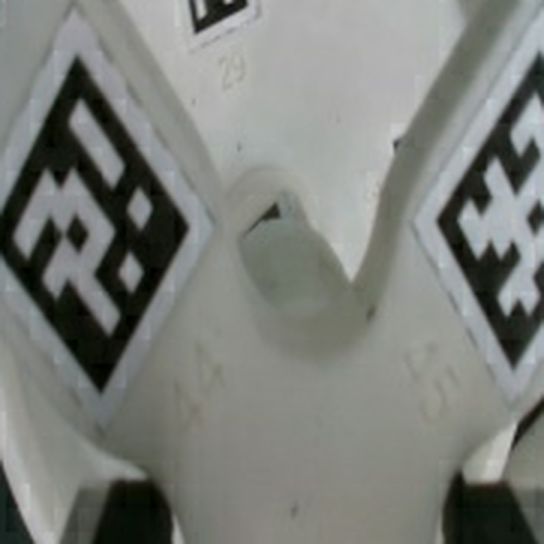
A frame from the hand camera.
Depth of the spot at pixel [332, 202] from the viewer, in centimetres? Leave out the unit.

17.7

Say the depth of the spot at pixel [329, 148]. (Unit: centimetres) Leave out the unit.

17.4

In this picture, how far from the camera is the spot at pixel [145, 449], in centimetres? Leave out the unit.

6.3

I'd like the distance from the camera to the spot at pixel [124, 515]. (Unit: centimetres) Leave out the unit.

6.7

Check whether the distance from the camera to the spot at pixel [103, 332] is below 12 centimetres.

Yes.

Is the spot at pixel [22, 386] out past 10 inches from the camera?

No.

